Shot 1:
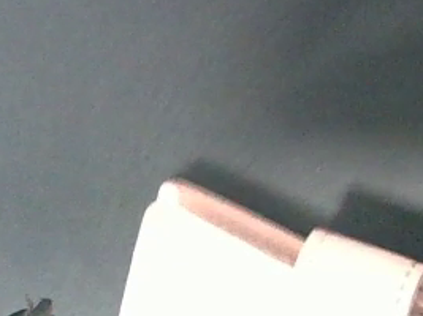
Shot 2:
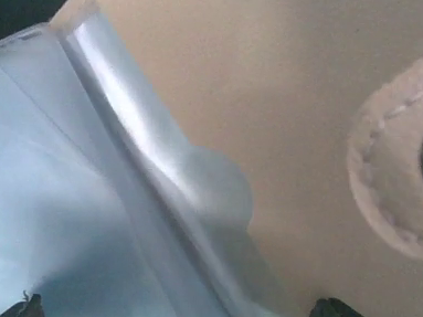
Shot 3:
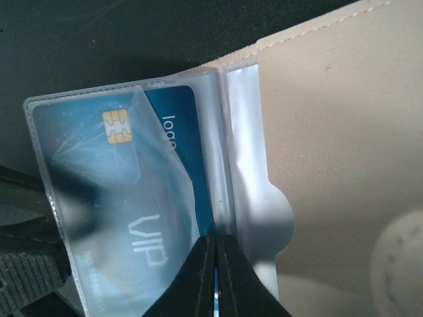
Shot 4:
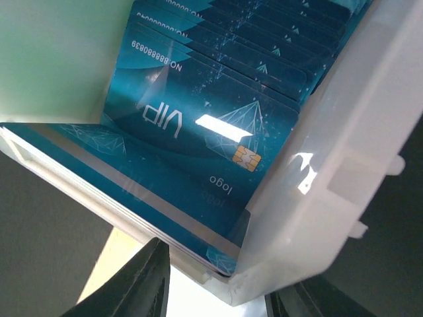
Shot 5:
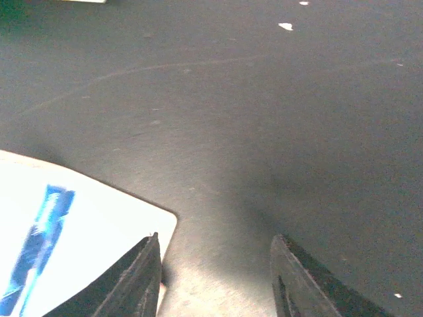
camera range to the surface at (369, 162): 14cm
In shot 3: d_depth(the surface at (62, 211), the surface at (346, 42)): 3cm
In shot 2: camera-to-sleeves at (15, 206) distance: 9cm
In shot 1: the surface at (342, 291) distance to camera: 10cm
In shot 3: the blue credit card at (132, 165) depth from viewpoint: 9cm
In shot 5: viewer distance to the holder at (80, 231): 16cm
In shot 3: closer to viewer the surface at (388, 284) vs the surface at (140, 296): The surface at (388, 284)
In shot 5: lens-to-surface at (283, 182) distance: 15cm
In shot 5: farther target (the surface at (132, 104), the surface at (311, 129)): The surface at (132, 104)
